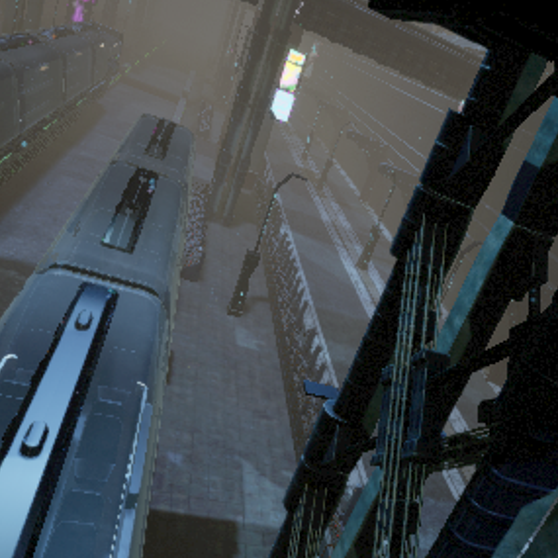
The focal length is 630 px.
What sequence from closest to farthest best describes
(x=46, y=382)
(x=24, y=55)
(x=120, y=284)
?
(x=46, y=382)
(x=120, y=284)
(x=24, y=55)

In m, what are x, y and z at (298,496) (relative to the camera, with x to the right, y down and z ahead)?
(0.22, 2.31, 6.41)

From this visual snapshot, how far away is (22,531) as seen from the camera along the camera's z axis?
5668 millimetres

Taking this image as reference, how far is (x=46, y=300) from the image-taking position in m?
11.7

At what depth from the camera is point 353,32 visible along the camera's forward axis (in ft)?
99.8

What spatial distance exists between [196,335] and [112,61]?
35982 mm

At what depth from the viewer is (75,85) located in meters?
40.0

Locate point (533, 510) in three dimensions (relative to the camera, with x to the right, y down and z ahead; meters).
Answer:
(1.48, 1.34, 3.33)

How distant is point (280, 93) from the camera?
31.7 meters

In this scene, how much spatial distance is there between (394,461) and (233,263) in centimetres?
2483

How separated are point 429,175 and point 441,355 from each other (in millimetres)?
1604

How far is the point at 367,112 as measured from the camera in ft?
208

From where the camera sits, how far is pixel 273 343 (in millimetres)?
22970

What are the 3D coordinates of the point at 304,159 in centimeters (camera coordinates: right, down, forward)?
(290, -1093, 6189)

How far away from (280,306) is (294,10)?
1438cm

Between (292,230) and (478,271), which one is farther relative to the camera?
(292,230)

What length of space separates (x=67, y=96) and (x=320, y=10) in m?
17.3

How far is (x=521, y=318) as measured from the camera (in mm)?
25079

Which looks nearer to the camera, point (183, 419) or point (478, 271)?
point (478, 271)

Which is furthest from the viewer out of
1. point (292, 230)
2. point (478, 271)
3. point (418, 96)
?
point (418, 96)

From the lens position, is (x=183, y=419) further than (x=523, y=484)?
Yes

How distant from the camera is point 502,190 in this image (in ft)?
106

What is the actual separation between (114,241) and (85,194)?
74.6 feet
